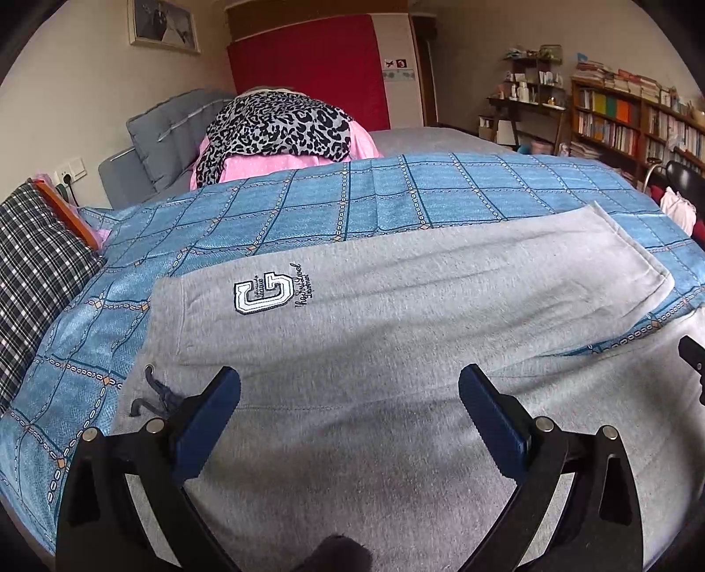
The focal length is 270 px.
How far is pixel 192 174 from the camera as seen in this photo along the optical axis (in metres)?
1.135

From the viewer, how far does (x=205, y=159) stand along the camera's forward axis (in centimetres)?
103.8

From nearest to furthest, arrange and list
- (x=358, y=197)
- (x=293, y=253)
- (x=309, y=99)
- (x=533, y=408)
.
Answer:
(x=533, y=408) < (x=293, y=253) < (x=358, y=197) < (x=309, y=99)

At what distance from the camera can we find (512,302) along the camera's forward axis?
22.6 cm

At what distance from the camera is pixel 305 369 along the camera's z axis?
0.632 ft

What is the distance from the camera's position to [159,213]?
0.564 m

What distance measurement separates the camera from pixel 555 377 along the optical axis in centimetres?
15.1

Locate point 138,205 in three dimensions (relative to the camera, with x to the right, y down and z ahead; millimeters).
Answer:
(-649, -261, 616)

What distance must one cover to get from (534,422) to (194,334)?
0.281 metres

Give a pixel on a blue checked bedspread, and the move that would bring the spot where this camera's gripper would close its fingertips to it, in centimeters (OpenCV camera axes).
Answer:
(309,211), offset (-7.1, -17.6, 33.5)

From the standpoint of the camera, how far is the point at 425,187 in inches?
18.51

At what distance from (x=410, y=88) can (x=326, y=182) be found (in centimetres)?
358.3

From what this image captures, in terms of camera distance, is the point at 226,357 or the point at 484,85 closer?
the point at 226,357

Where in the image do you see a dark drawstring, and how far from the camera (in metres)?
(165,397), 0.176 metres

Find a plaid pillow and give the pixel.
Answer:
(35, 264)

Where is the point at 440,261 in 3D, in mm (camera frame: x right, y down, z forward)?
(99, -32, 282)

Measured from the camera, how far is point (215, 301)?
10.86 inches

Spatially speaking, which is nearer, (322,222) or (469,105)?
(322,222)

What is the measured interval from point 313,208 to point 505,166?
46.9 centimetres

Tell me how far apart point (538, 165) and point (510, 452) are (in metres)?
0.732
